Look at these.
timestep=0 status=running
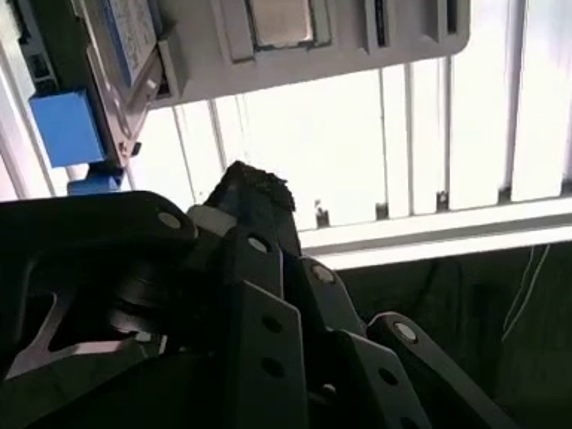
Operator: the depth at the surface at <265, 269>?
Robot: Approx. 11.4 cm
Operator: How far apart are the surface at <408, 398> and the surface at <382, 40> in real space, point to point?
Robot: Approx. 26.2 cm
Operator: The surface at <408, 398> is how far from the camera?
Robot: Approx. 9.3 cm
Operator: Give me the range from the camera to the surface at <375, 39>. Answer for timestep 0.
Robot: Approx. 32.3 cm
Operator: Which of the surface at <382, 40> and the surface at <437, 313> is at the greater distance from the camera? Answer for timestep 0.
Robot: The surface at <437, 313>
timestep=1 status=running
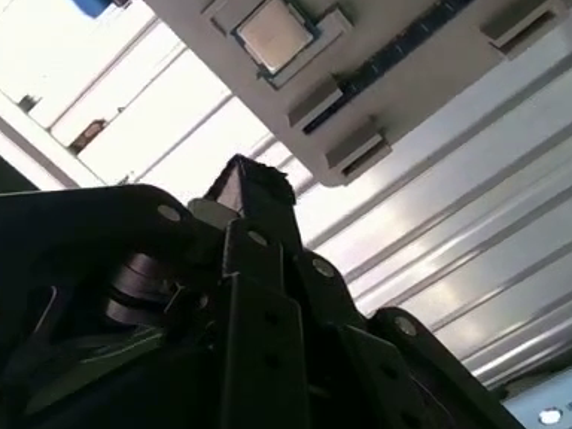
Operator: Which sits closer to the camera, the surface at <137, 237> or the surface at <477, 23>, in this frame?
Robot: The surface at <137, 237>
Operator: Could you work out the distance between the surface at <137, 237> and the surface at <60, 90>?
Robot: Approx. 28.7 cm
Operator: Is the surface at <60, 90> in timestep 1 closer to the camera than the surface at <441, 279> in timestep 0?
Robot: Yes
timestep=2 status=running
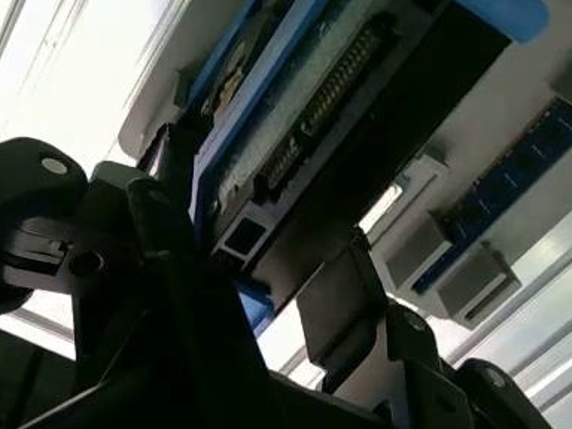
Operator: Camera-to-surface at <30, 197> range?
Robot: Approx. 9.0 cm
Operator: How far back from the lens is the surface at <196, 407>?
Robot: Approx. 7.0 cm
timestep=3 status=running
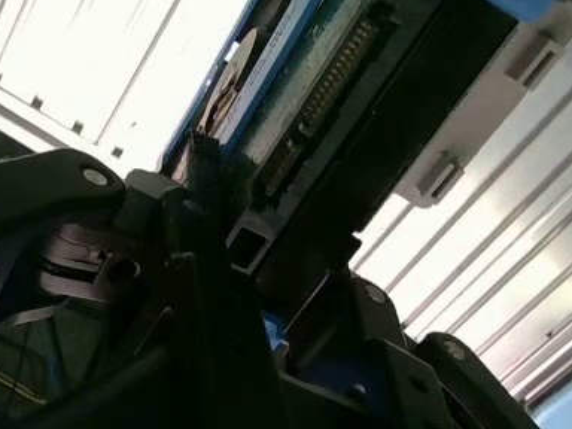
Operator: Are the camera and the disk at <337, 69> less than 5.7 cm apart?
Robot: No
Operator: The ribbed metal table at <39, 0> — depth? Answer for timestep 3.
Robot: Approx. 45.6 cm
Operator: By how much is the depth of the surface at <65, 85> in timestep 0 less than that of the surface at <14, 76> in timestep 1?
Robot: 15.0 cm
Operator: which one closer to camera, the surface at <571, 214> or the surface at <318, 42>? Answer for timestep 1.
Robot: The surface at <318, 42>
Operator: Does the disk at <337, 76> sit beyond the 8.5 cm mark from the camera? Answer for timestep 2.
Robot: Yes
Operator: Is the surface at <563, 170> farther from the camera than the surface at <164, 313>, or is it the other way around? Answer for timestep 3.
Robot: The surface at <563, 170>
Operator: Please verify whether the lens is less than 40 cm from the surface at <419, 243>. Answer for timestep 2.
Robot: Yes
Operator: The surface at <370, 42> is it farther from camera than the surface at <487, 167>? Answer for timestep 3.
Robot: No
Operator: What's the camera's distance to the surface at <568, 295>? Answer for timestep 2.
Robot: Approx. 34.8 cm
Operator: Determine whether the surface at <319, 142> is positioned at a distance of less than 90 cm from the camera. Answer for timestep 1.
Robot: Yes
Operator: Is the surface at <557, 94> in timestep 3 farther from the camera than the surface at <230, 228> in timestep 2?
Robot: Yes
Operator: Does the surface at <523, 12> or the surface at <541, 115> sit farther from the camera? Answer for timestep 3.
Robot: The surface at <541, 115>
